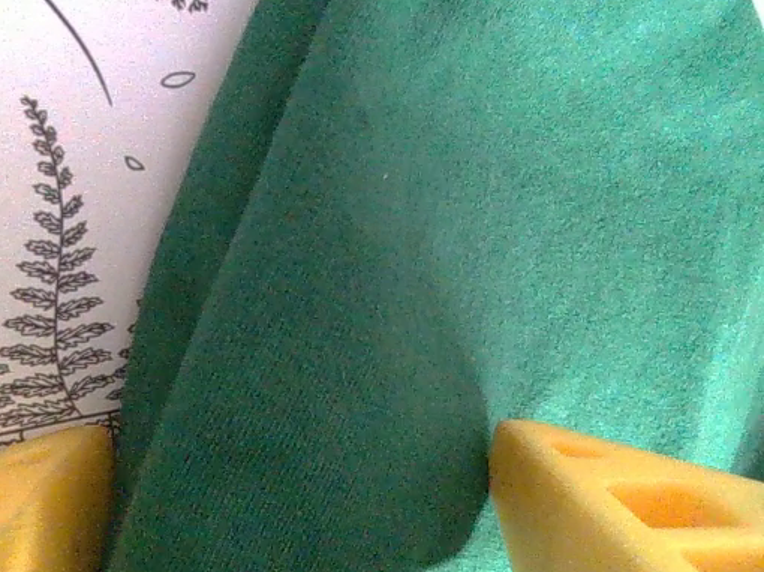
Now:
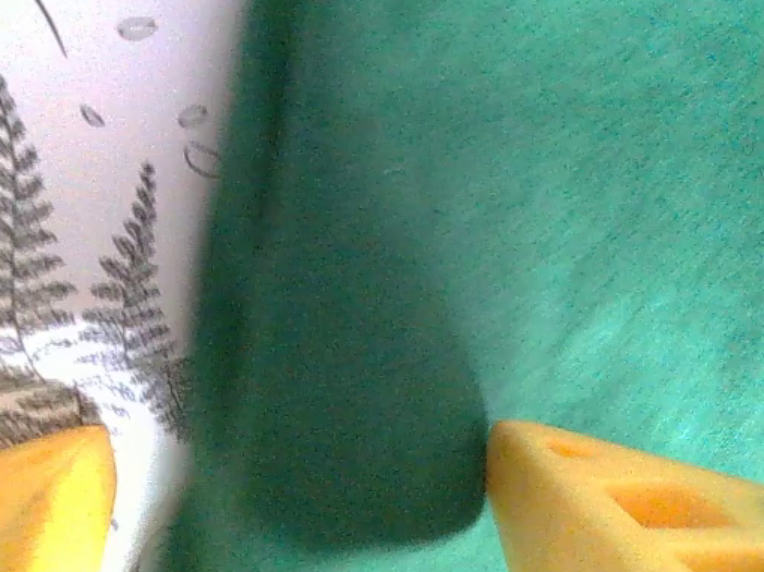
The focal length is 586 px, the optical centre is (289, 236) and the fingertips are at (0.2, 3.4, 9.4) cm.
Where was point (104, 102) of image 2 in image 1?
[145, 150]
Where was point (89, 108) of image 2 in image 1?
[131, 156]
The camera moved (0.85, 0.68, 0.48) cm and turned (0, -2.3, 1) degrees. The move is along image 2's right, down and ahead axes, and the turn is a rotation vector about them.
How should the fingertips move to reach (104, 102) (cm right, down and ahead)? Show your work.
Match in image 1: (145, 150)
Lens distortion: small
Corrected for the turn = (145, 150) rotated by (0, 2.3, -1) degrees = (168, 153)
Shift in x = 168 - 104 = 64 px
Pixels from centre = 168 - 289 = -121 px
Depth = (focal length * move right - pixels from centre * move ahead) / shift = (586 * 0.85 - (-121) * 0.48) / 64 = (498.1 - (-58.08)) / 64 = 556.18 / 64 = 8.7 cm
Right of the camera = (x - centre x) * depth / focal length = (104 - 289) * 8.7 / 586 = -2.7 cm
Down from the camera = (y - centre y) * depth / focal length = (102 - 236) * 8.7 / 586 = -2.0 cm
From the fingertips = (right, down, depth) - fingertips = (-2.7, -2.0, 8.7) - (0.2, 3.4, 9.4) = (-2.9, -5.4, -0.7) cm
Would closing now pinch that exact spot? no
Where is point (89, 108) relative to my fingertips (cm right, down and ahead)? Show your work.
Match in image 1: (131, 156)
Lens distortion: small
Corrected for the turn = (131, 156) rotated by (0, 2.3, -1) degrees = (155, 159)
Shift in x = 155 - 89 = 66 px
Pixels from centre = 155 - 289 = -134 px
Depth = (focal length * move right - pixels from centre * move ahead) / shift = (586 * 0.85 - (-134) * 0.48) / 66 = (498.1 - (-64.32)) / 66 = 562.42 / 66 = 8.5 cm
Right of the camera = (x - centre x) * depth / focal length = (89 - 289) * 8.5 / 586 = -2.9 cm
Down from the camera = (y - centre y) * depth / focal length = (108 - 236) * 8.5 / 586 = -1.9 cm
From the fingertips = (right, down, depth) - fingertips = (-2.9, -1.9, 8.5) - (0.2, 3.4, 9.4) = (-3.1, -5.3, -0.9) cm
Would closing now pinch that exact spot? no
